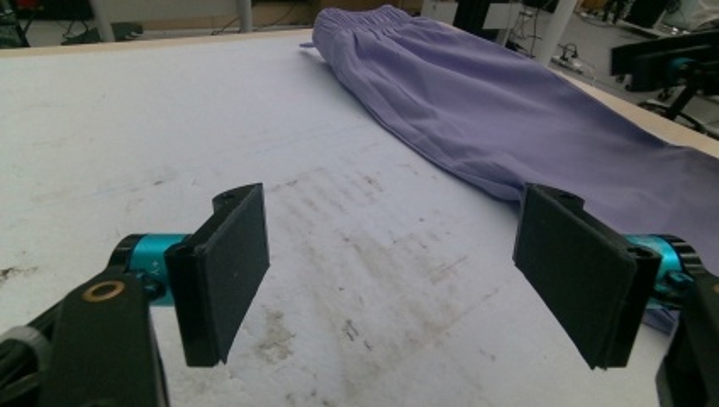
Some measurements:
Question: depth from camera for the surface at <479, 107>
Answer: About 32.4cm.

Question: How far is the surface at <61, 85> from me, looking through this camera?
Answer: About 27.5cm.

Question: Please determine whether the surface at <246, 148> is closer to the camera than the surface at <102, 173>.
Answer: No.

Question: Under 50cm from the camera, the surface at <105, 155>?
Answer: Yes.

